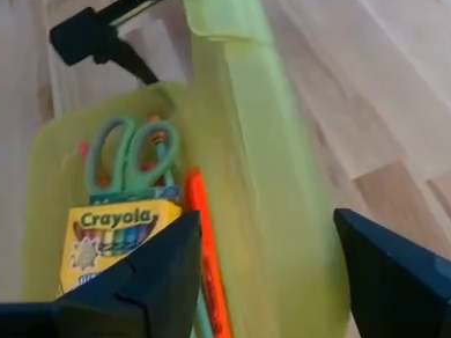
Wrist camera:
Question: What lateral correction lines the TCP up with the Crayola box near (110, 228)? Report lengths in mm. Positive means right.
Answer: -92

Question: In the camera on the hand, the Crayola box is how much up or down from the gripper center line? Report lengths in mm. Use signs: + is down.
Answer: 67

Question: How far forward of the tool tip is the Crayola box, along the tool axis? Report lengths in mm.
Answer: 110

